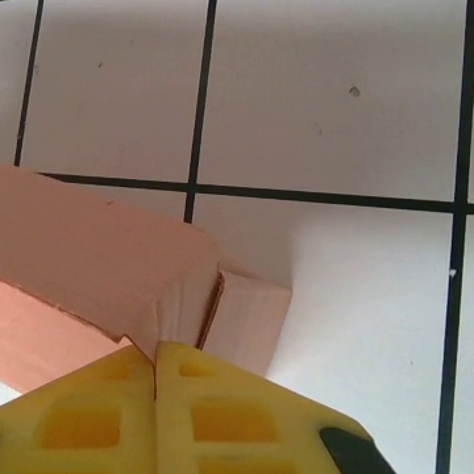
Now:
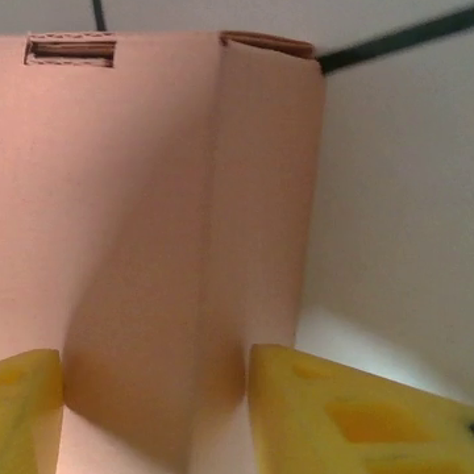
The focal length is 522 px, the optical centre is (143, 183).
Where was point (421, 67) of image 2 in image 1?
[383, 218]
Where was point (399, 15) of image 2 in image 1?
[380, 191]
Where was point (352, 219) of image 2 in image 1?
[328, 280]
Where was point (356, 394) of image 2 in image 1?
on the gripper
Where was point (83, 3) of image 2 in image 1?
[190, 102]
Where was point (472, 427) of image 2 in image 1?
on the gripper
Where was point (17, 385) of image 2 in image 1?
on the gripper
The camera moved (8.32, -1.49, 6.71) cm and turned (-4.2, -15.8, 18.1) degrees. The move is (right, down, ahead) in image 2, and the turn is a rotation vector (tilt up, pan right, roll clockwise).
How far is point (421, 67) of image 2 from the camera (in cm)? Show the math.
In image 1: (383, 218)
Lens distortion: small
With the camera's turn undone = (383, 218) rotated by (4.2, 15.8, -18.1) degrees = (580, 66)
Parallax in x = 580 - 421 = 159 px
Pixels from centre = 580 - 143 = 437 px
Depth = (focal length * move right - pixels from centre * move ahead) / parallax = (522 * 8.32 - 437 * 6.71) / 159 = (4343.04 - 2932.27) / 159 = 1410.77 / 159 = 8.9 cm
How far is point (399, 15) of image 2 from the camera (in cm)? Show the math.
In image 1: (380, 191)
Lens distortion: small
With the camera's turn undone = (380, 191) rotated by (4.2, 15.8, -18.1) degrees = (566, 36)
Parallax in x = 566 - 399 = 167 px
Pixels from centre = 566 - 143 = 423 px
Depth = (focal length * move right - pixels from centre * move ahead) / parallax = (522 * 8.32 - 423 * 6.71) / 167 = (4343.04 - 2838.33) / 167 = 1504.71 / 167 = 9.0 cm
